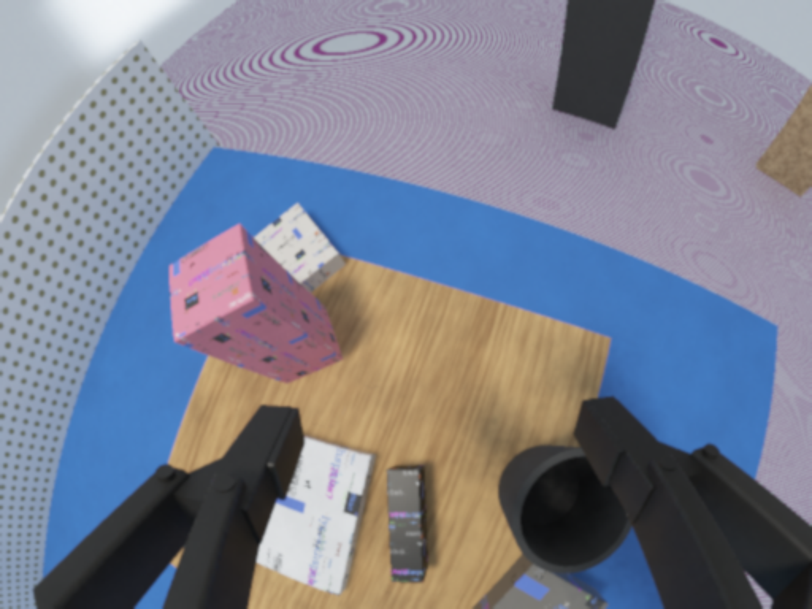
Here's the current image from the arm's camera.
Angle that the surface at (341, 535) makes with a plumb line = 89°
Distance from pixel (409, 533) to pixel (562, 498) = 137 mm
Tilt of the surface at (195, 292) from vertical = 90°
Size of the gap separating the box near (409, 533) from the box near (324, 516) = 20 mm
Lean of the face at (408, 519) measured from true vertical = 90°
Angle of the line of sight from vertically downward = 22°
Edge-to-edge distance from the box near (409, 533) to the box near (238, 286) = 114 mm
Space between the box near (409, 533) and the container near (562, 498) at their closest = 63 mm
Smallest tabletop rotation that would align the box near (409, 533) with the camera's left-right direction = 88°
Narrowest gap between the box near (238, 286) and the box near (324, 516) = 45 mm
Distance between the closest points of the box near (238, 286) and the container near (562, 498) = 183 mm
